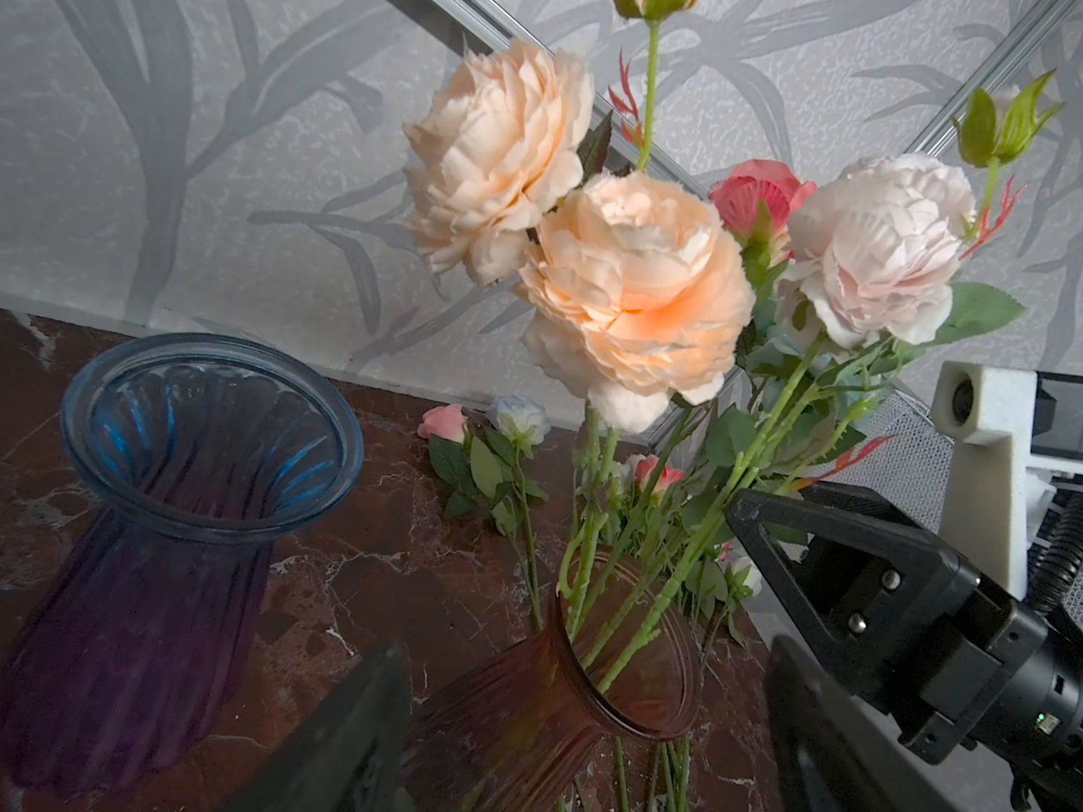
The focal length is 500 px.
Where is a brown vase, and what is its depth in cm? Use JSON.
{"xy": [506, 732], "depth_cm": 27.3}
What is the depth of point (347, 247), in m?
0.53
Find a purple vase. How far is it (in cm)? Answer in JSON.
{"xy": [210, 433], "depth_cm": 23.1}
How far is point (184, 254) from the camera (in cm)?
46.8
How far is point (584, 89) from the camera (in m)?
0.14
